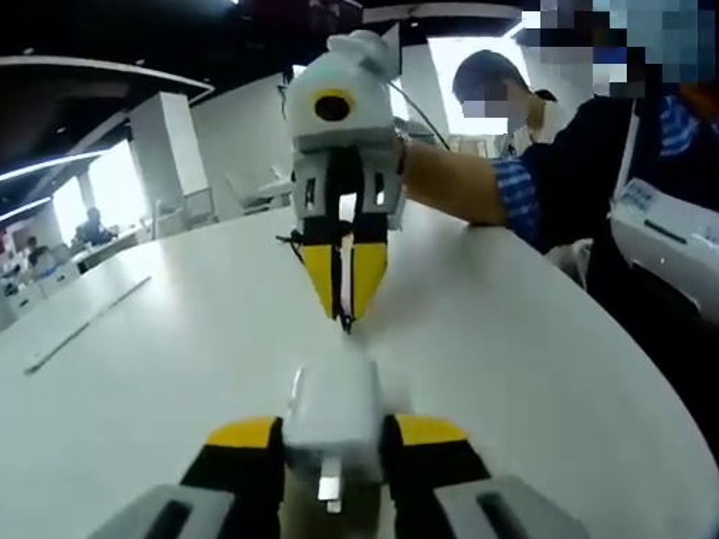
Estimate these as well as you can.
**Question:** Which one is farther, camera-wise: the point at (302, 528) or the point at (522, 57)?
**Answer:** point at (522, 57)

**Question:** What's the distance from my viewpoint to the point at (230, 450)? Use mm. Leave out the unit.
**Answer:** 73

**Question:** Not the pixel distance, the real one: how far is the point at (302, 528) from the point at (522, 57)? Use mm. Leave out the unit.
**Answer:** 5517

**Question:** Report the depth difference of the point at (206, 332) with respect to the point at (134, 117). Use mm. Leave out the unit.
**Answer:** -2922

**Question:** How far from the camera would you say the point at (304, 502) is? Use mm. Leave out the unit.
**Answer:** 91

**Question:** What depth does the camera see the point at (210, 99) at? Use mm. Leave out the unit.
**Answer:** 4216

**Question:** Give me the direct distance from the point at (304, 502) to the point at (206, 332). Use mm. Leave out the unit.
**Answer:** 187

